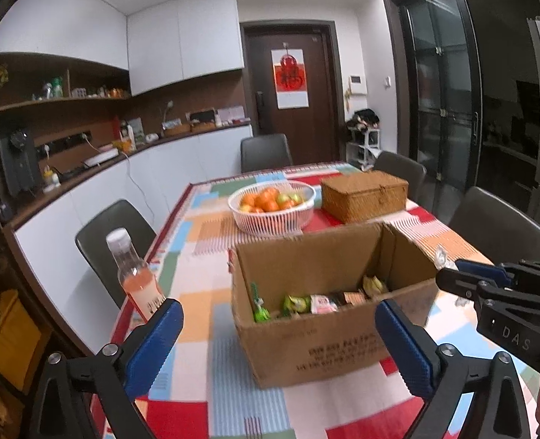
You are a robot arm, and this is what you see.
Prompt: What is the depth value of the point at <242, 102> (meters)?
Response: 2.020 m

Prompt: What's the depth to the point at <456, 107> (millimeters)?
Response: 1065 mm

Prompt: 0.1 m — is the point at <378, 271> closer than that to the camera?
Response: Nope

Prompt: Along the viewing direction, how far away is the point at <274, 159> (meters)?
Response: 1.732 m

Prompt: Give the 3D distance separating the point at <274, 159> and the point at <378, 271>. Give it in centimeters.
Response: 148.6 cm

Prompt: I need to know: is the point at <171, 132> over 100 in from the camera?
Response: Nope

